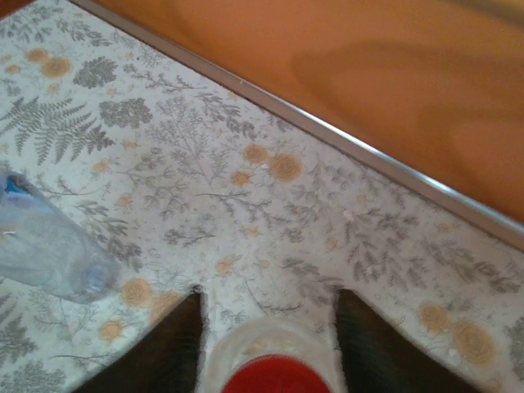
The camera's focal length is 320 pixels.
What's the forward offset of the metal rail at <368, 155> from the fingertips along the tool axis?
12.3 inches more.
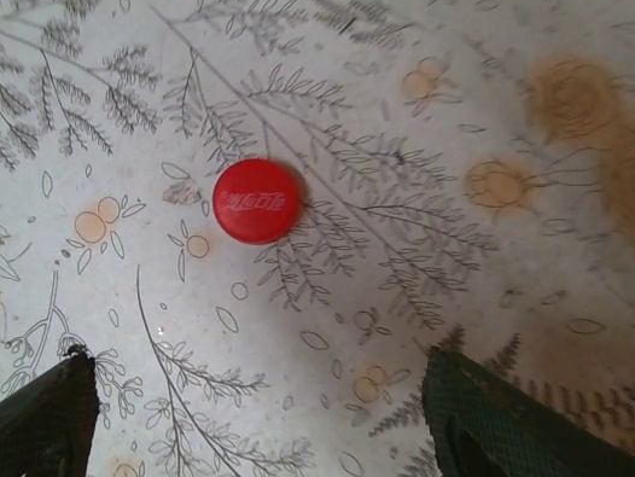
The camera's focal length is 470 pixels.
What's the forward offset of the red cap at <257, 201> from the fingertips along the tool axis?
2.9 inches more.
